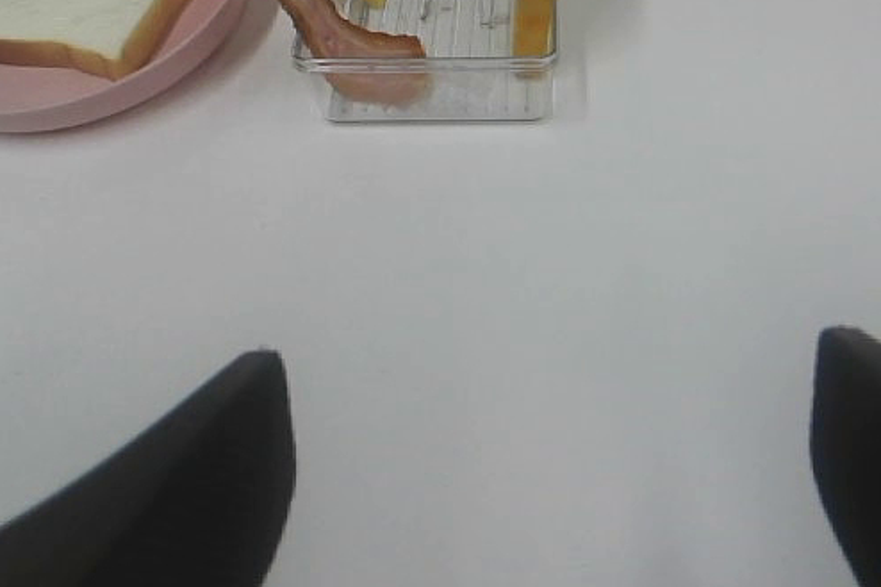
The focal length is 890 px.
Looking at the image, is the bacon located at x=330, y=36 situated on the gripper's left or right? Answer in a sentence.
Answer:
Measured against the claw, the bacon located at x=330, y=36 lies left.
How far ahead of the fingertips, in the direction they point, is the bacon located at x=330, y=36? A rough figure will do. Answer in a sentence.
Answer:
The forward distance from the fingertips along the gripper's pointing direction to the bacon located at x=330, y=36 is 346 mm.
